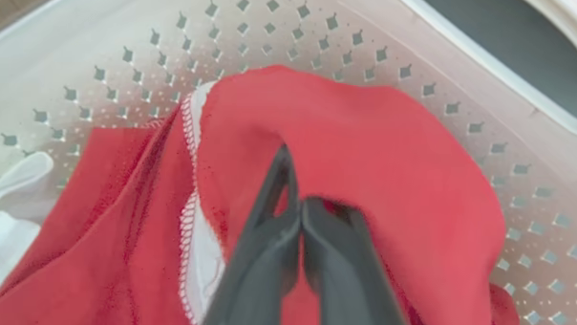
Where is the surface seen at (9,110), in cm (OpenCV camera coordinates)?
(-9.3, -1.7, 15.7)

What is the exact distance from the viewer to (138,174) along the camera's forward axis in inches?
7.18

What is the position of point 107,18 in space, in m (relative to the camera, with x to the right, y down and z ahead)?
(-0.062, -0.049, 0.160)

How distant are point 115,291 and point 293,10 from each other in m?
0.12

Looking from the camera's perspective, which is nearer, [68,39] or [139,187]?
[68,39]

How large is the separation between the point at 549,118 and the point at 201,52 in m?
0.13

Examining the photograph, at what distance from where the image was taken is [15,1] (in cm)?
13.2

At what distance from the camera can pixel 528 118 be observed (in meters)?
0.15

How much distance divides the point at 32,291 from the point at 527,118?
175mm

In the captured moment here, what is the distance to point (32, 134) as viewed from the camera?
167mm

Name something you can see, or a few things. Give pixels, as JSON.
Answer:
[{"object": "clothing", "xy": [375, 160]}]

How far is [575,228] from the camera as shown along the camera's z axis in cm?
15.9

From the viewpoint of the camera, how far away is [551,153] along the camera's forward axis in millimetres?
154

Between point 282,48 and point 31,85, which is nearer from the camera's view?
point 31,85

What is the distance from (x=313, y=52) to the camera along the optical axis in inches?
7.29

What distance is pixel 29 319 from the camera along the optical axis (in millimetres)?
159

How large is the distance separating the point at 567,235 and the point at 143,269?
152mm
